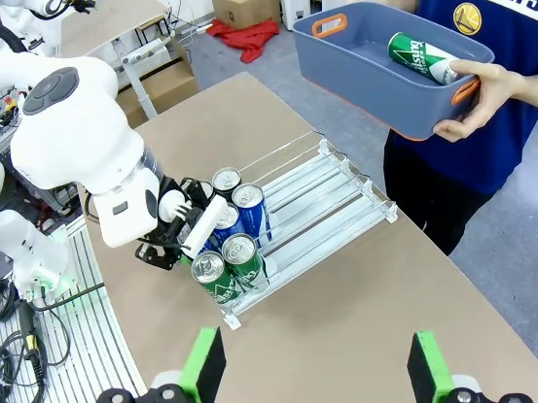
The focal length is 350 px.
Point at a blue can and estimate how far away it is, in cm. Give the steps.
Pixel: (249, 200)
Edges: (242, 219), (267, 209)
Apparent span = sqrt((267 - 242)^2 + (219 - 209)^2) = 27 px
Actual span ≈ 4.6 cm
Depth = focal length * actual span / apparent span = 350 * 4.6 / 27 = 59.6 cm
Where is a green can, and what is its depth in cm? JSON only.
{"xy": [420, 56], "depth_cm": 46.6}
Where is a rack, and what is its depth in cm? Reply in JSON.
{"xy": [323, 203], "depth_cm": 70.1}
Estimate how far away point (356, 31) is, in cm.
56.5
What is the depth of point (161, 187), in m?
0.381
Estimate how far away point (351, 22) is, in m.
0.549
